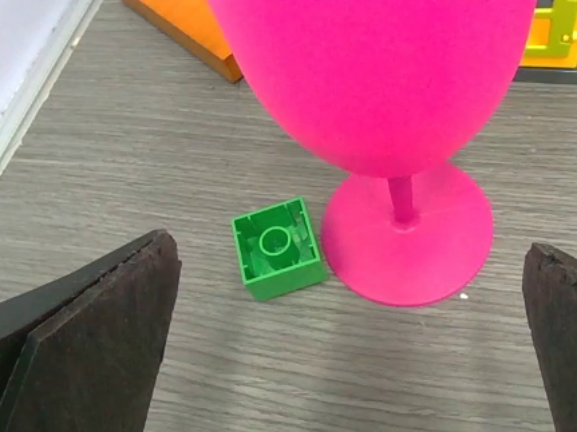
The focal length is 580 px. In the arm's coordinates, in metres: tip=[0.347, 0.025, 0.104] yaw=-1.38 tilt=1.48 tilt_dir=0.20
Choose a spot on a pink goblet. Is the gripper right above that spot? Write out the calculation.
Pink goblet: at (371, 11)
Going straight down, the gripper lands at: (385, 368)
Gap right in the picture ≈ 0.014 m (measured parallel to the ground, though from here the point appears left of the landing spot)
Gap up in the picture ≈ 0.015 m
Picture right, in the arm's axes = (cos(yaw), sin(yaw)) = (cos(-1.38), sin(-1.38)) = (0.190, -0.982)
Picture up, in the arm's axes = (-sin(yaw), cos(yaw)) = (0.982, 0.190)
Move = gap right × picture right + gap up × picture up = 0.014 × (0.190, -0.982) + 0.015 × (0.982, 0.190) = (0.017, -0.011) m
New position = tip + move = (0.347, 0.025) + (0.017, -0.011) = (0.364, 0.014) m
Distance to move = √(0.017² + (-0.011)²) = 0.02025 m
Lined up (within 0.02 m)? 0.02025 ≥ 0.02, so no
